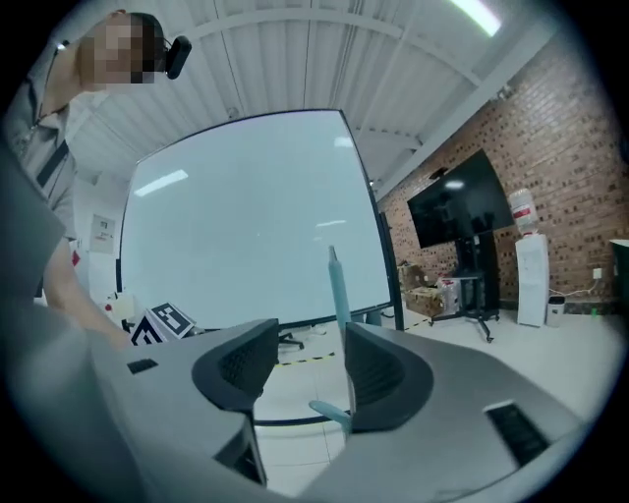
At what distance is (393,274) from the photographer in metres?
0.459

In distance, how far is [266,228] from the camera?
454mm

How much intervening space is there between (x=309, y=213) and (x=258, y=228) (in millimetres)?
167

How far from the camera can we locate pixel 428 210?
147.2 centimetres

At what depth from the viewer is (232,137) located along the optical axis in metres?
0.482

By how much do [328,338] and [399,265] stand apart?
200.6cm

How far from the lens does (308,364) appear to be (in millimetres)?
1240

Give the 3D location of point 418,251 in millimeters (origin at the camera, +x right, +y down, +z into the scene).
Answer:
(2015, 31, 2461)

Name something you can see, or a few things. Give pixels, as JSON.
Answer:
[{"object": "handle", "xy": [339, 290]}]

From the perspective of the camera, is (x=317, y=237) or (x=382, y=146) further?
(x=382, y=146)

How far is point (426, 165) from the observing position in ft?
6.245

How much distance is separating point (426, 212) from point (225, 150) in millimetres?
2028

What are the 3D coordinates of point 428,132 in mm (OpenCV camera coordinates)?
(1889, -1898, 1630)

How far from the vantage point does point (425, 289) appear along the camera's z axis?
1974 millimetres

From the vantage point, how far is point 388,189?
3052 millimetres

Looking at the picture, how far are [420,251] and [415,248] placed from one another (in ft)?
0.459

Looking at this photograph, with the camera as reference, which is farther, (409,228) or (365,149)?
(409,228)

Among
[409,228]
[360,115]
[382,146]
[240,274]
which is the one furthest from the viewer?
[409,228]
